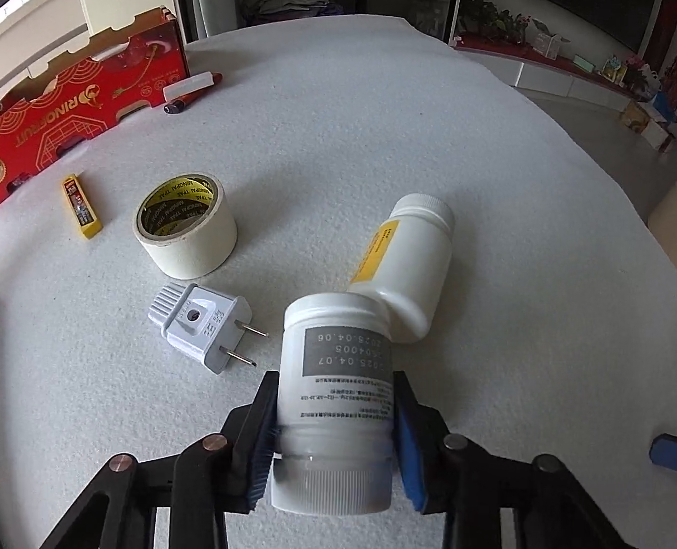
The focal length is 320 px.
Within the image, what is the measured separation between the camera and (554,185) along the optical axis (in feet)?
0.674

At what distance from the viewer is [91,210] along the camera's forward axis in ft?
0.556

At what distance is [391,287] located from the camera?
0.362 feet

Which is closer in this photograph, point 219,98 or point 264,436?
point 264,436

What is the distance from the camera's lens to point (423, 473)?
0.066 m

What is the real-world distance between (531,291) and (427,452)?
4.67 inches

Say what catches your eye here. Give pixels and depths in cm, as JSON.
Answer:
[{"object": "grey-labelled bottle", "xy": [336, 387], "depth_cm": 8.9}]

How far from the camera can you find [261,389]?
0.099 meters

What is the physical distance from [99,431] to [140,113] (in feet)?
0.980

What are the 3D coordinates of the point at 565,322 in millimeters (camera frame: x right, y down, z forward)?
(123, 23, 142)

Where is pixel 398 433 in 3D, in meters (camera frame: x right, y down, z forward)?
(0.019, 0.049, 0.090)

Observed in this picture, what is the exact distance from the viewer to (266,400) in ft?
0.305

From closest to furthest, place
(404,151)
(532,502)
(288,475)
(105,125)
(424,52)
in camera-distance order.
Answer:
1. (532,502)
2. (288,475)
3. (404,151)
4. (105,125)
5. (424,52)

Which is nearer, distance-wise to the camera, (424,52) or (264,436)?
(264,436)

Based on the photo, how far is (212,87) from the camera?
27.4cm

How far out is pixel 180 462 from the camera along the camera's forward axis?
2.49 inches

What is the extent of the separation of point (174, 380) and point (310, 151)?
16.2 cm

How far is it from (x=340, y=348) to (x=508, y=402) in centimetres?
8.5
